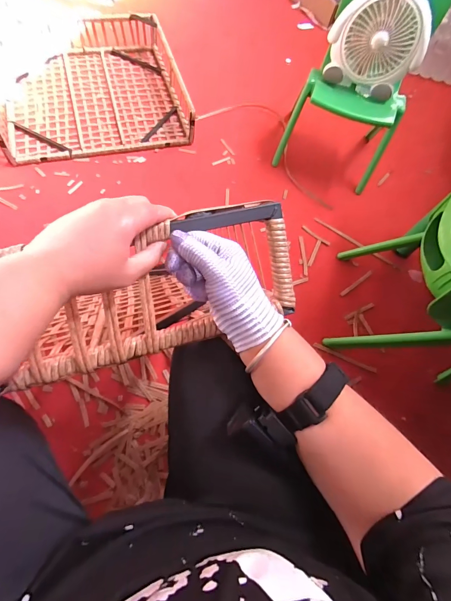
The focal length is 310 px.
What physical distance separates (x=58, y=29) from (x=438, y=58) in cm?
181.0

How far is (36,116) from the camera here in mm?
1179

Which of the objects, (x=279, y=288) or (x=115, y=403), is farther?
(x=115, y=403)

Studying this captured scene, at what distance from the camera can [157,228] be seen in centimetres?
30.5

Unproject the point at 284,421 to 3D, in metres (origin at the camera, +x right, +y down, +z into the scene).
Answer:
(0.053, 0.109, 0.291)

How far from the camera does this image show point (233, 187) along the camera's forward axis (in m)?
1.143

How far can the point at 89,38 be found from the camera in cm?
135.0

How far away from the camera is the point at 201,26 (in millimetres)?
1601

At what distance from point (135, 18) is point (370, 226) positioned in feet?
4.473

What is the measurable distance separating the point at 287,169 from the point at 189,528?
1.171 metres

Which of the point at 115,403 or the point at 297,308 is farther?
the point at 297,308

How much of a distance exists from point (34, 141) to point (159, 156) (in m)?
0.473

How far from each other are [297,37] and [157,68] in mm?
829

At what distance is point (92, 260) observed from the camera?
238 mm

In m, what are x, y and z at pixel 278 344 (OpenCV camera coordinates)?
(0.048, 0.039, 0.293)

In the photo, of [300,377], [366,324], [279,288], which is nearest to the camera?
[300,377]

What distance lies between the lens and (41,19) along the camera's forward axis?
1.288 metres

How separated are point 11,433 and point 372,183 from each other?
131.6 cm

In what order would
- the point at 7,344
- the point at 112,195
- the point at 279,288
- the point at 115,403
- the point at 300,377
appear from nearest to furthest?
the point at 7,344
the point at 300,377
the point at 279,288
the point at 115,403
the point at 112,195

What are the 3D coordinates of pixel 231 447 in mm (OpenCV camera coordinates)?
(5, 137, 300)

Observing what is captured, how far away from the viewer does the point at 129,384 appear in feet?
2.637

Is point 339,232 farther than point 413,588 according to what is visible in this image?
Yes

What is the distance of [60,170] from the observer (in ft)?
3.524
